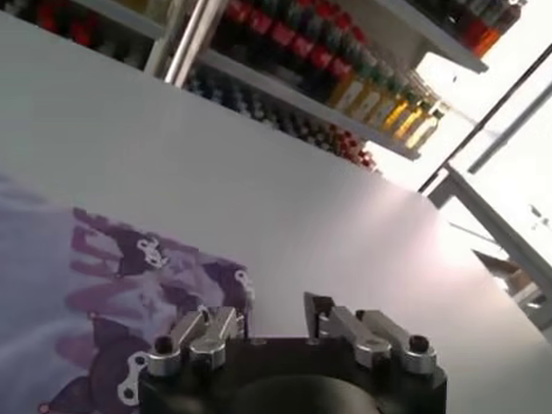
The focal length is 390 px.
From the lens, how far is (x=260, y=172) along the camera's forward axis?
50.0 centimetres

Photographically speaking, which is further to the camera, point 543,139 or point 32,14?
point 543,139

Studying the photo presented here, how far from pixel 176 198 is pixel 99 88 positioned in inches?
7.02

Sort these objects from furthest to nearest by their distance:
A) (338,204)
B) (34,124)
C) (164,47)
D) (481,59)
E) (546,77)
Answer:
1. (546,77)
2. (481,59)
3. (164,47)
4. (338,204)
5. (34,124)

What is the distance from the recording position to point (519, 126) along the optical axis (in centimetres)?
252.2

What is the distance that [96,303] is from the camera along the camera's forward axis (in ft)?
0.775

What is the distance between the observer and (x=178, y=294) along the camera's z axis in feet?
0.903

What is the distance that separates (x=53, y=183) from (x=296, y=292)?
228 mm

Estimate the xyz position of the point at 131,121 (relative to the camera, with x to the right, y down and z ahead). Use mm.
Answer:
(-160, -95, 418)

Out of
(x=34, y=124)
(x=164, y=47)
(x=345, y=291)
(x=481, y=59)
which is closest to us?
(x=34, y=124)

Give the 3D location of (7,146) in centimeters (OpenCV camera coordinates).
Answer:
(-21.1, -4.7, 29.0)

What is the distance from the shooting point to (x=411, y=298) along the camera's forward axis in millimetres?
478

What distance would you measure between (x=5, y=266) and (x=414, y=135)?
137.1cm

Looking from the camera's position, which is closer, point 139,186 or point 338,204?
point 139,186

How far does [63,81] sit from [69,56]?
2.50 inches

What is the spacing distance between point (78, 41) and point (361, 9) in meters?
0.982

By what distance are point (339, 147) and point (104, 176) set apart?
3.835 feet

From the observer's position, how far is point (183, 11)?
89.0 centimetres

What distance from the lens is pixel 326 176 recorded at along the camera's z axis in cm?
62.1

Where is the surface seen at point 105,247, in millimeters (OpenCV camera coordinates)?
(-123, 29, 272)

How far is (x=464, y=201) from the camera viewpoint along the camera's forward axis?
4.056 ft

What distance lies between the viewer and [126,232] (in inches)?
11.51

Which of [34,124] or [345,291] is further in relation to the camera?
[345,291]
